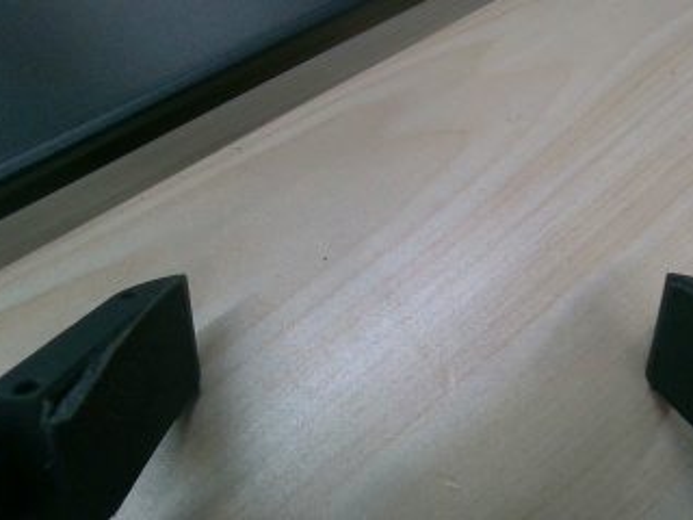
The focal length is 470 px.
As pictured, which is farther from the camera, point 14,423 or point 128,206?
point 128,206

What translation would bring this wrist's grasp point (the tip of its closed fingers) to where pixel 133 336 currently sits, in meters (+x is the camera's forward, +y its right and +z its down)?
(-0.041, -0.048, 0.004)

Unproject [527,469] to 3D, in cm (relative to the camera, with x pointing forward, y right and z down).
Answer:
(9.8, 3.9, 4.5)

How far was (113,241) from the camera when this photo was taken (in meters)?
0.13

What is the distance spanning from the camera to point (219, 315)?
117 mm

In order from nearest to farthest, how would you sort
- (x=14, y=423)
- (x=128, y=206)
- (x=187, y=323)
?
1. (x=14, y=423)
2. (x=187, y=323)
3. (x=128, y=206)

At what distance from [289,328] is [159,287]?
0.123 ft

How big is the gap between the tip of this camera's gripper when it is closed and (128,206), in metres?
0.09

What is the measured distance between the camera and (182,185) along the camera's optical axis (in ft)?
0.46

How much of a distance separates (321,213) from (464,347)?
0.05 meters

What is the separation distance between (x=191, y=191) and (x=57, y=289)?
1.68 inches

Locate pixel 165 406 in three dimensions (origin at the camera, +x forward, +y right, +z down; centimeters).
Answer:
(8.2, -3.1, 2.5)

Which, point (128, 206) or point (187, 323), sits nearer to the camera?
point (187, 323)

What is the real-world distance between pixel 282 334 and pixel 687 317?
82 millimetres

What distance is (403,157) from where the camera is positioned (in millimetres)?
136

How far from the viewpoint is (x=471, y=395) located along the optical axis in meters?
0.10

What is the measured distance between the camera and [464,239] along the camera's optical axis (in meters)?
0.12

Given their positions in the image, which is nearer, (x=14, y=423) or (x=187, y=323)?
(x=14, y=423)

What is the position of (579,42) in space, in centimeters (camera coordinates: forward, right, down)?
(15.3, 7.8, -7.3)

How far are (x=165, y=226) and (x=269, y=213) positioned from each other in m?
0.03

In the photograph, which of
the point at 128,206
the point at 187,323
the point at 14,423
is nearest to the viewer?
the point at 14,423

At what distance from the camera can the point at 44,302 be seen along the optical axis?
0.413 feet

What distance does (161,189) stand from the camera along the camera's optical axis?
0.457ft

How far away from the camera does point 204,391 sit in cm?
9.7
